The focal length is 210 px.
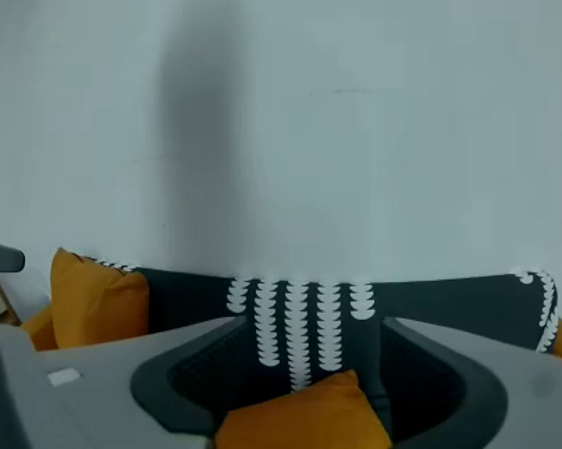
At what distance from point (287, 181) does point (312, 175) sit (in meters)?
0.05

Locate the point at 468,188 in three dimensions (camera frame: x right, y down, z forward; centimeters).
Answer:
(33.9, -6.5, 29.1)

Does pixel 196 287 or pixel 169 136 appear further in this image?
pixel 196 287

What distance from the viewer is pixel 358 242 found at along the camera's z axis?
38.7 centimetres

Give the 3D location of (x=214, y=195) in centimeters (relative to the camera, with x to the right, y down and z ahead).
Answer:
(-14.0, -6.1, 43.9)

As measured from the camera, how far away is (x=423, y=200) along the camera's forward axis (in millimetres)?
325

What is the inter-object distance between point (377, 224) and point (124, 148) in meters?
0.63

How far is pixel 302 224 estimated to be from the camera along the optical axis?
40.6cm

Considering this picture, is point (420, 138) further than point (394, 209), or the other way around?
point (394, 209)

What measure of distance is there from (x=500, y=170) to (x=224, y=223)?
0.57 metres

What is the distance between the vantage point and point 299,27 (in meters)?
0.28

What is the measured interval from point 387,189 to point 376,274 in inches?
7.04

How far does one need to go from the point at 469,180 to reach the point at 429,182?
82 mm

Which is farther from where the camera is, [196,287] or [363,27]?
[196,287]

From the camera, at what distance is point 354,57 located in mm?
276

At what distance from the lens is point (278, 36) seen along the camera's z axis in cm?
29.4

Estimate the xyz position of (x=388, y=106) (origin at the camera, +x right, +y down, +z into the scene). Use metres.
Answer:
(0.174, -0.197, 0.289)

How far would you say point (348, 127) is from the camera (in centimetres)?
32.1

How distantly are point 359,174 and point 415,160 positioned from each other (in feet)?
0.34

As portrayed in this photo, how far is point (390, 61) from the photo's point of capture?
261 millimetres

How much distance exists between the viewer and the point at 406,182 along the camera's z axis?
0.32 meters
